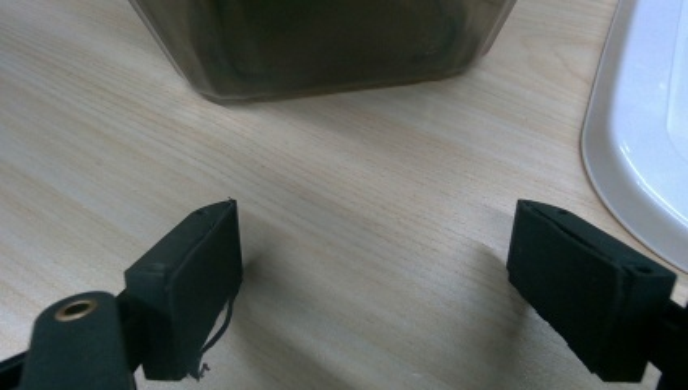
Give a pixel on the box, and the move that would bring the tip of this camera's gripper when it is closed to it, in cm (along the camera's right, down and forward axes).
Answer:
[325, 49], offset (-1.5, -5.5, 0.5)

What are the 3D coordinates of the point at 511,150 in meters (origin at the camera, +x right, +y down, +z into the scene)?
(0.059, -0.016, 0.124)

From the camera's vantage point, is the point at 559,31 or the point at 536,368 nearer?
the point at 536,368

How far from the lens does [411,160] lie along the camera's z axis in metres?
0.122

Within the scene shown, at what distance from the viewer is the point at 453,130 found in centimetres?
12.8

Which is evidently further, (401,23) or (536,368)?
(401,23)

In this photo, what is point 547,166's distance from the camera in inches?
4.74

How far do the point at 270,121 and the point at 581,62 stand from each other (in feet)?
0.425

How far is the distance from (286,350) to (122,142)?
95 mm

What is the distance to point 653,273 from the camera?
0.058m

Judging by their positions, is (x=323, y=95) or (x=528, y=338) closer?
(x=528, y=338)

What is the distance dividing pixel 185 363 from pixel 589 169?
0.129 metres

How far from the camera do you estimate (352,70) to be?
0.129m

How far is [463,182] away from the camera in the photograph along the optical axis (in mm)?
118

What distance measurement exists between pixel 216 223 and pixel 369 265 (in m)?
0.047

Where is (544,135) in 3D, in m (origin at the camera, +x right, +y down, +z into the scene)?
(0.073, -0.021, 0.127)

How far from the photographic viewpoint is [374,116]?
132 mm

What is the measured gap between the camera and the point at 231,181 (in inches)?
4.69
